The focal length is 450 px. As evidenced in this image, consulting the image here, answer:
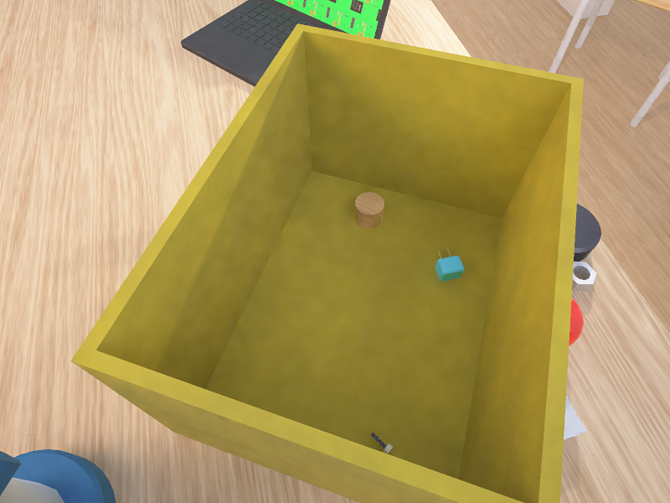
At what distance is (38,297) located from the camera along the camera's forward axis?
557 millimetres

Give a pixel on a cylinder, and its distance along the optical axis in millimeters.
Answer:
[368, 210], 589 millimeters

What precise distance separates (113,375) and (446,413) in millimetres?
338

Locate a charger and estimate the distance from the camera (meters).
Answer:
[449,267], 0.551 meters

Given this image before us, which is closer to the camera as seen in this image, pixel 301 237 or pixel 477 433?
pixel 477 433

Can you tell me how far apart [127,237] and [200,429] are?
335 millimetres

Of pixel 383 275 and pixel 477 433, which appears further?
pixel 383 275

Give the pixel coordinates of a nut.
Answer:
[584, 274]

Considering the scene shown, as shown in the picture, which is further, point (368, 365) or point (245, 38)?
point (245, 38)

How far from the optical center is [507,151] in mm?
526

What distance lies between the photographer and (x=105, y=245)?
59.9 cm

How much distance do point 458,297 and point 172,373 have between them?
33.8 cm

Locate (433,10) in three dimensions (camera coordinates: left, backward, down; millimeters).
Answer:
(-198, -908, -485)

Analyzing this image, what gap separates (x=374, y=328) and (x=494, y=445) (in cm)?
20.3

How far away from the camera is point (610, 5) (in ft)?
7.282

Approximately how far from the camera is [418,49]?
46.7cm

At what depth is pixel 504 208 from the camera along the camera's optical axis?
60.2 cm

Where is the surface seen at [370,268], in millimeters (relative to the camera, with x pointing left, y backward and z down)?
(-45, -576, 22)

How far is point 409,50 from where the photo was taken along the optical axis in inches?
18.34

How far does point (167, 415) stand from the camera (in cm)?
36.0
